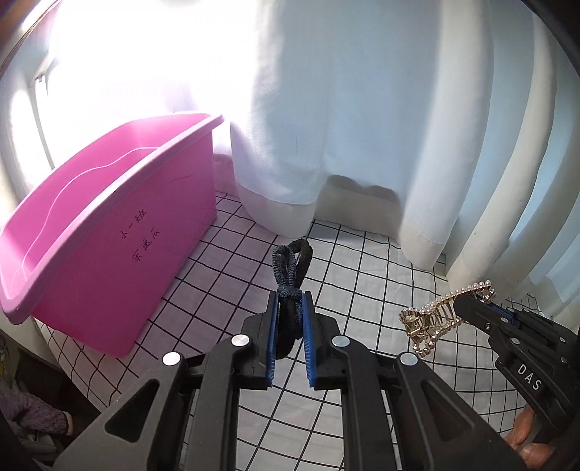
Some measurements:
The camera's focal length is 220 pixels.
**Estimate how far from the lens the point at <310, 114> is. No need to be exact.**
9 inches.

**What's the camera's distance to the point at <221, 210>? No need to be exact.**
16 inches.

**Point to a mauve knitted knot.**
Mauve knitted knot not found.

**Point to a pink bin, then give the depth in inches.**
<109, 232>, 6 inches

